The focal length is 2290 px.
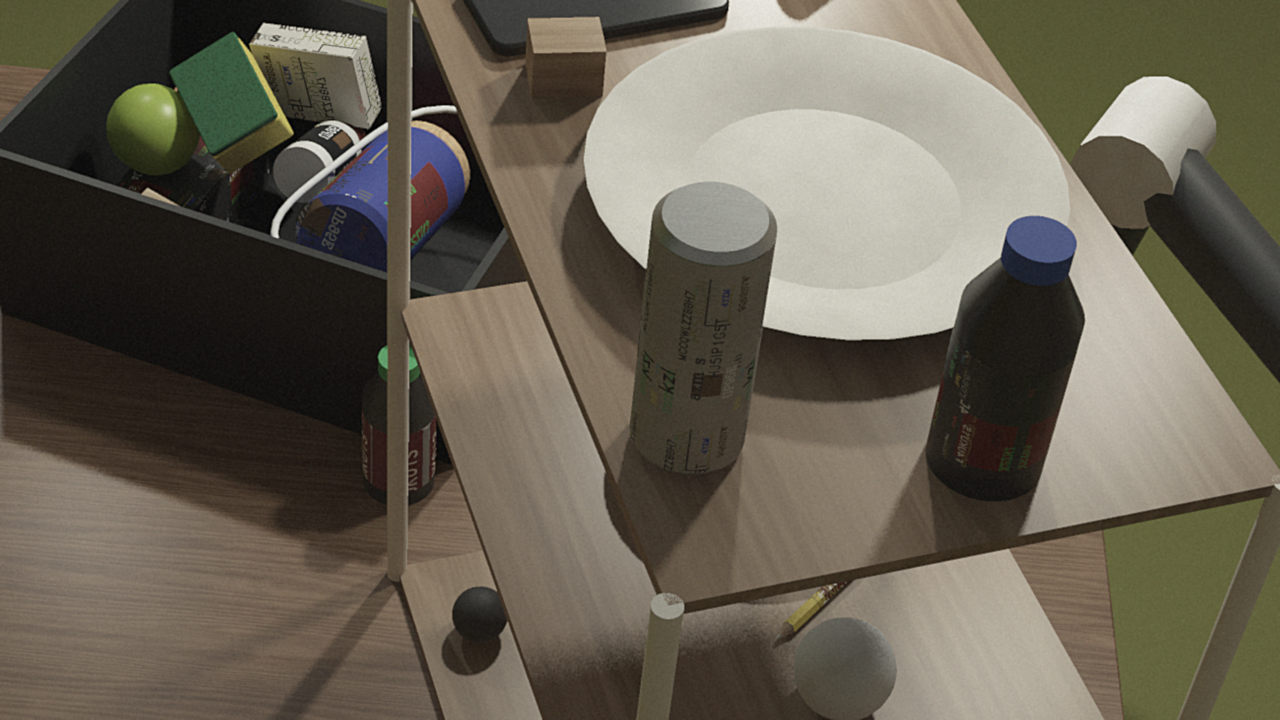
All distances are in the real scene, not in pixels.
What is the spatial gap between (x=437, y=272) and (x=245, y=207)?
0.178 m

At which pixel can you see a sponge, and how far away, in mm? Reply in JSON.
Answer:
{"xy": [231, 103], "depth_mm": 1800}

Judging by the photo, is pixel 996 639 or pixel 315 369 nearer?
pixel 996 639

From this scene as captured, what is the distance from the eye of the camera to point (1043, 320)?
96.9cm

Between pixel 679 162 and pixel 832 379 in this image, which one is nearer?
pixel 832 379

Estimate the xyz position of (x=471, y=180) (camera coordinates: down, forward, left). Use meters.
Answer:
(-0.154, 1.967, 0.144)

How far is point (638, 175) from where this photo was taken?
116.5cm

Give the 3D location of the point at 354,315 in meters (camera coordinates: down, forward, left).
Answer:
(-0.033, 1.686, 0.210)

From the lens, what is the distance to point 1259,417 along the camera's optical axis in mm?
2939

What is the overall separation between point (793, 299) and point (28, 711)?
2.360ft

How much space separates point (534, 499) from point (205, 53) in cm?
62.9

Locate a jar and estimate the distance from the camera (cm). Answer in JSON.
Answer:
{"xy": [362, 199], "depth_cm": 170.6}

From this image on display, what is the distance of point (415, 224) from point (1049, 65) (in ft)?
6.286

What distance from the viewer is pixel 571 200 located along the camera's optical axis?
3.824 feet

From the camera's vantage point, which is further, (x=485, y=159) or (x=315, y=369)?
(x=315, y=369)

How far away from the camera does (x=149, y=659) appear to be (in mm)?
1601

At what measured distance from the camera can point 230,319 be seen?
5.709 ft

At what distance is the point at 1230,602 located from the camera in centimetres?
111.5

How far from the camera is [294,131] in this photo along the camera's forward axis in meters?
2.006
